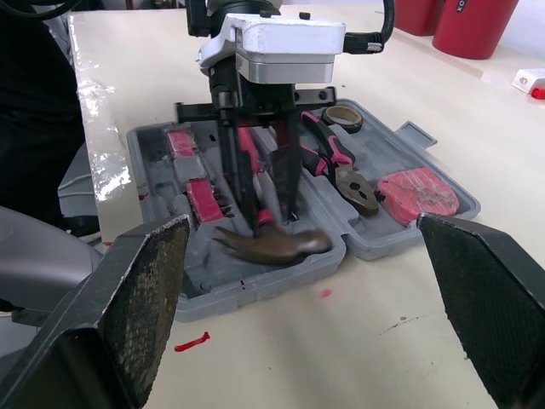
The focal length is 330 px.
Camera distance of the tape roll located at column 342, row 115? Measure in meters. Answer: ~0.353 m
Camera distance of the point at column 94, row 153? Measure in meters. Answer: ~0.310 m
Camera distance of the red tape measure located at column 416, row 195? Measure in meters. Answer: ~0.259 m
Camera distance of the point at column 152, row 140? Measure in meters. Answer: ~0.308 m
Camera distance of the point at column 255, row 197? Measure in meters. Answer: ~0.223 m
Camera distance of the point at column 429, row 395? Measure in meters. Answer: ~0.171 m
